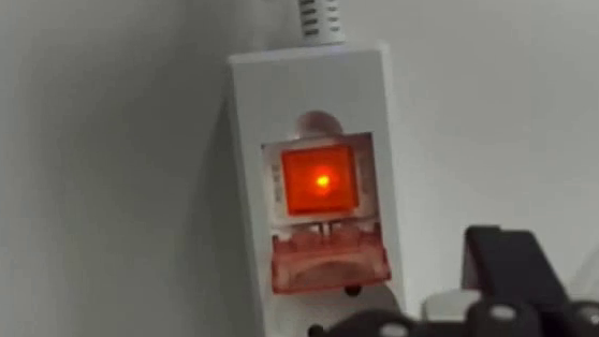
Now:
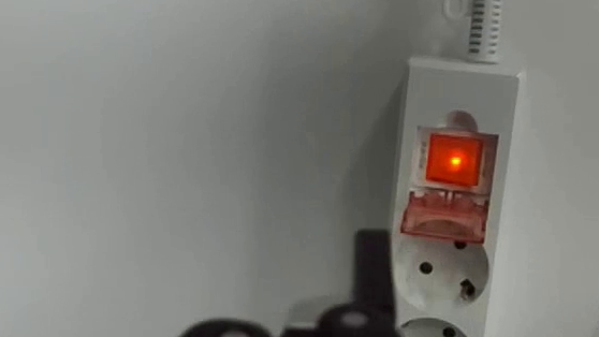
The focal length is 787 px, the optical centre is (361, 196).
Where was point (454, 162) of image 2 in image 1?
[321, 183]
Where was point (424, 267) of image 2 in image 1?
[314, 332]
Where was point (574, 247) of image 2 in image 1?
hidden
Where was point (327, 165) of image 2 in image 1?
[155, 229]
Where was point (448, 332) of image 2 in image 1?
out of view
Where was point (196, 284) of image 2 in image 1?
out of view
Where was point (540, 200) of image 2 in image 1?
[439, 207]
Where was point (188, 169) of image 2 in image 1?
out of view
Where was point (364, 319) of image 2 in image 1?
on the gripper
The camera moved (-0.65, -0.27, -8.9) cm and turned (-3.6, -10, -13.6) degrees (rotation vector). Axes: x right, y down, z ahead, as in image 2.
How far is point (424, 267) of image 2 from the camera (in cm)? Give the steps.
Same point in image 1: (314, 332)
Lens distortion: small
Corrected for the turn = (314, 332) rotated by (3.6, 10, 13.6) degrees = (426, 284)
Shift in y = 284 - 267 = 17 px
Pixels from centre = 284 - 196 = 88 px
Depth = (focal length · move down - pixels from centre · move ahead) / shift = (787 · (-0.27) - 88 · (-8.9)) / 17 = (-212.49 - (-783.2)) / 17 = 570.71 / 17 = 33.6 cm
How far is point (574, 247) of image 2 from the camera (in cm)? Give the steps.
Same point in image 1: hidden, so can't triangulate
Depth ≈ 35.5 cm
